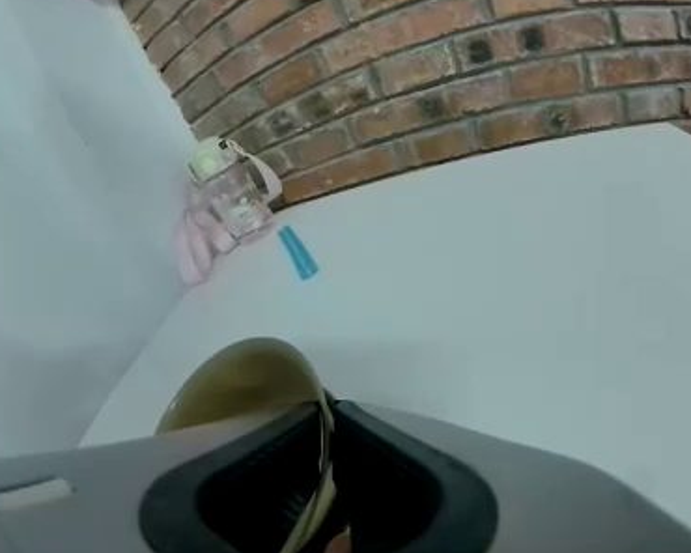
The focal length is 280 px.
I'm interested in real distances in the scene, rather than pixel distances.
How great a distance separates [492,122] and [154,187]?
0.564 meters

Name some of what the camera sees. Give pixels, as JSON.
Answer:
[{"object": "bowl", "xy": [223, 376]}]

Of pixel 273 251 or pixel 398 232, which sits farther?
pixel 273 251

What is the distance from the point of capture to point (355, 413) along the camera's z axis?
3.63 inches

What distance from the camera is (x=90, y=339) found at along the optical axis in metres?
0.313

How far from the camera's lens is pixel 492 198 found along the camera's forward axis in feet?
0.998

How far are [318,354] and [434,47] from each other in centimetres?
41.6

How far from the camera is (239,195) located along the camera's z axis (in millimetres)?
428

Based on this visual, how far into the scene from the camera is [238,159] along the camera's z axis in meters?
0.413

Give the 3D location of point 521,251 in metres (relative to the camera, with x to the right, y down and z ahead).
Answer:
(0.158, -0.022, 0.230)

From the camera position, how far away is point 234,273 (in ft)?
1.358

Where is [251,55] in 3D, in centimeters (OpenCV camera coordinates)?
(-14.8, -35.5, 36.4)

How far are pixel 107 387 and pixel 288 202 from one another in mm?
448

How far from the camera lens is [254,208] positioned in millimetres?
451

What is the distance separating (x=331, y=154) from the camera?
0.456 meters

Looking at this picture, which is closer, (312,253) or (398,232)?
(398,232)

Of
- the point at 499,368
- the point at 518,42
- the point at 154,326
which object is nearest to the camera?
the point at 499,368

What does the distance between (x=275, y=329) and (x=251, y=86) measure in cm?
40.0
